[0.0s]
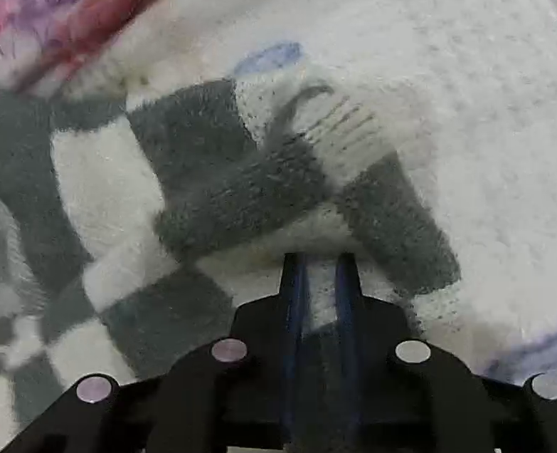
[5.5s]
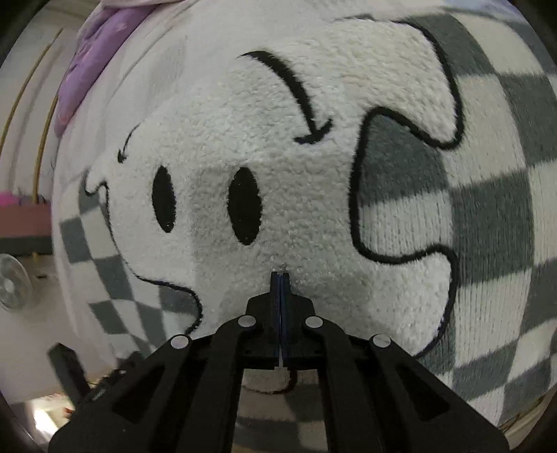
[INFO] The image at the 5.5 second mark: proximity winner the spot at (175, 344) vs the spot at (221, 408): the spot at (221, 408)
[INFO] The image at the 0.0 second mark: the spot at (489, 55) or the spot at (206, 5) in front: the spot at (489, 55)
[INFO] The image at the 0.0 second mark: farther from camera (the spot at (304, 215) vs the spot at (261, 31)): the spot at (261, 31)
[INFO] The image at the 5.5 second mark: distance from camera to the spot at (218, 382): 5 centimeters
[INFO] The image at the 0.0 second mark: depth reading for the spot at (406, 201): 11 centimeters
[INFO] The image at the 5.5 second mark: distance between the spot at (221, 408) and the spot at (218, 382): 1 centimeter
